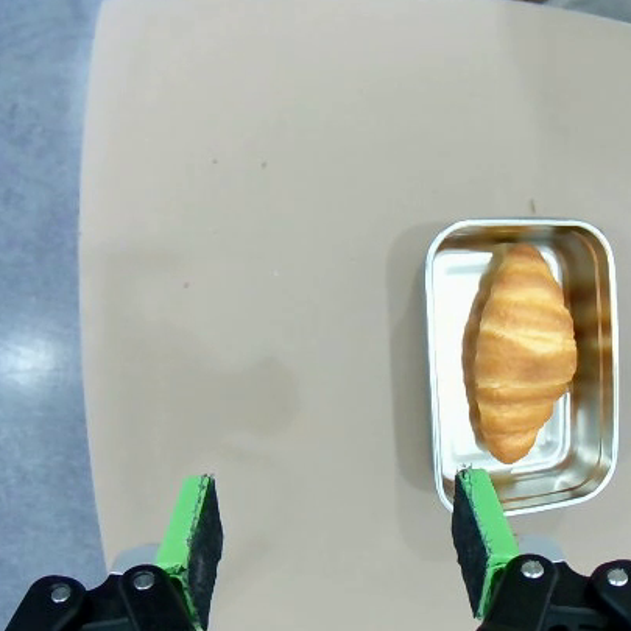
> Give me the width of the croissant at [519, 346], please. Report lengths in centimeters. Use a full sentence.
The width of the croissant at [519, 346] is 7.6 centimetres.
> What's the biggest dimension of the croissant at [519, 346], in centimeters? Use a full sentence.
The true length of the croissant at [519, 346], not its pixel size, is 14.6 centimetres.
